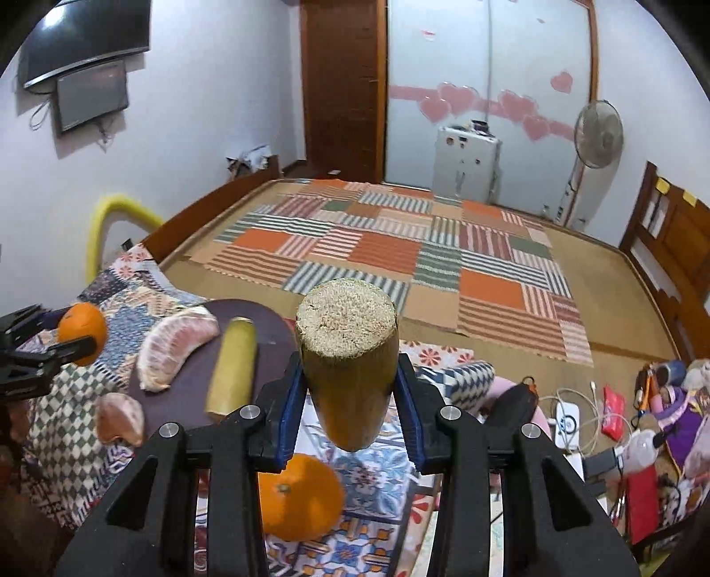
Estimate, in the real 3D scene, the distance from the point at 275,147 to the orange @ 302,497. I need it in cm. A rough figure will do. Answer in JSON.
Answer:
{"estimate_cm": 266}
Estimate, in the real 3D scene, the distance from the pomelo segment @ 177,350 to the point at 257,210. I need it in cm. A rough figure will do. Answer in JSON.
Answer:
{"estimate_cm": 87}
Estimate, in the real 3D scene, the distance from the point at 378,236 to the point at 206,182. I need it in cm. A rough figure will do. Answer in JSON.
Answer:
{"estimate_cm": 140}
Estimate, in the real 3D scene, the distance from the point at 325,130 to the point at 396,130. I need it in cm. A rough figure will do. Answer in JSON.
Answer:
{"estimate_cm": 101}
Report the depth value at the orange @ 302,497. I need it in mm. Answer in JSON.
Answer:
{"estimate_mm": 128}
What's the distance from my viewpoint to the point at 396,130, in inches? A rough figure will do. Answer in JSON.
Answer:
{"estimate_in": 66}
